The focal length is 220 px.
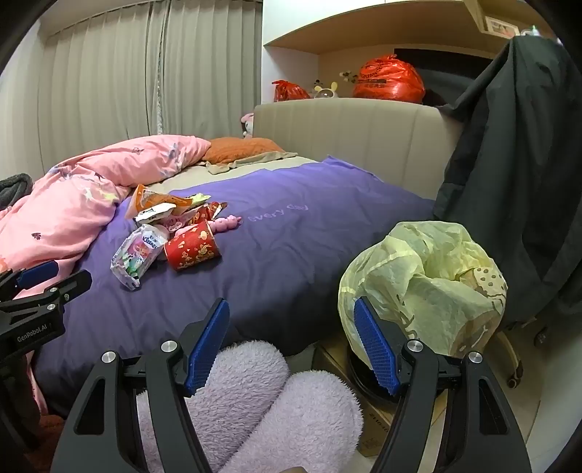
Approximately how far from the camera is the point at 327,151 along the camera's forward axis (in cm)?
101.6

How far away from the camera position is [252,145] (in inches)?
40.54

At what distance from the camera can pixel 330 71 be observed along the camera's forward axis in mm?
1460

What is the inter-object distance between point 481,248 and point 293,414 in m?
0.356

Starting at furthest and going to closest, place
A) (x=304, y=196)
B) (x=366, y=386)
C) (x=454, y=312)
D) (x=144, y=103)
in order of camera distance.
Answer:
(x=144, y=103) → (x=304, y=196) → (x=366, y=386) → (x=454, y=312)

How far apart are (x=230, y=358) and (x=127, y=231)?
407 mm

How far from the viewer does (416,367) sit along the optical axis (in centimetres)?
6.0

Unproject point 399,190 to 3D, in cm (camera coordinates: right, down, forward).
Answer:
(37.1, -18.4, 69.5)

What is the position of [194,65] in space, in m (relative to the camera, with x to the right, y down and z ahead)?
(-0.964, -1.765, 1.532)

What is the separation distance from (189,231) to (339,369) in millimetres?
379

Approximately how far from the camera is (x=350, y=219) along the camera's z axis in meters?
0.490

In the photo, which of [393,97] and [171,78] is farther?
[171,78]

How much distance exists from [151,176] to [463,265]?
103.1 cm

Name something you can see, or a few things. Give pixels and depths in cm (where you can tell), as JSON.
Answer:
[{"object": "dark garment", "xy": [517, 164]}, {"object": "crumpled yellow plastic bag", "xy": [426, 284], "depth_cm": 21.7}]

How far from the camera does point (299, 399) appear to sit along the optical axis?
243 millimetres

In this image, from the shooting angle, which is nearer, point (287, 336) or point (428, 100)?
point (287, 336)

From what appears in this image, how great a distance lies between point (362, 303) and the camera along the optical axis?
0.109 metres

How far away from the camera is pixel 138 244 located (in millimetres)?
306
